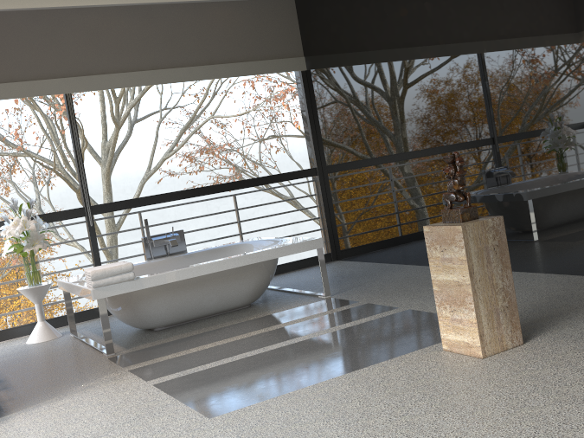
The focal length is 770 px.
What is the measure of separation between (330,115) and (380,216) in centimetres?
130

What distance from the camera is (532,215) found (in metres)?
5.90

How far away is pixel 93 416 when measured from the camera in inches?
164

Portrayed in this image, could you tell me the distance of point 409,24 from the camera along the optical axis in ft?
22.3

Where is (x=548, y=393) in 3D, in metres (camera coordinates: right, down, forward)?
(1.10, 0.75, 3.28)

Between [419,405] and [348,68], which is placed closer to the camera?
[419,405]

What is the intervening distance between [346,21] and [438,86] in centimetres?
155

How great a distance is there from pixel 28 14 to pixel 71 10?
403mm

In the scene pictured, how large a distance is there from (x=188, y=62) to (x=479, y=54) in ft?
10.5

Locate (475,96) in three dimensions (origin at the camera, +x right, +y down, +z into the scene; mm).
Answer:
(1506, -1005, 6210)

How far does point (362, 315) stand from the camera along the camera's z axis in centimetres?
554

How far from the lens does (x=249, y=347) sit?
16.9 ft

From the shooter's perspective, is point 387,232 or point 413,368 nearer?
point 413,368

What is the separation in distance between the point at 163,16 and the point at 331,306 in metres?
3.66

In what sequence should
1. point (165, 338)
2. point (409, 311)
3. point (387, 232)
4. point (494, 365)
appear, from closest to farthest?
point (494, 365)
point (409, 311)
point (165, 338)
point (387, 232)

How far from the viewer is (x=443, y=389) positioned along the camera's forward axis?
3.58 meters

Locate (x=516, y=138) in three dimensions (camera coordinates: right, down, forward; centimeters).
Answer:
(175, -63, 589)

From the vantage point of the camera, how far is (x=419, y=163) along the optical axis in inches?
277

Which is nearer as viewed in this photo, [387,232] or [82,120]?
[387,232]

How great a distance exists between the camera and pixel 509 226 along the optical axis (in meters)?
6.15

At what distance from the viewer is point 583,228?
5.47 m

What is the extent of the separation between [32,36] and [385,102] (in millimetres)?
3403

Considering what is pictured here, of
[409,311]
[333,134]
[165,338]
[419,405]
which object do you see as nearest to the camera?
[419,405]
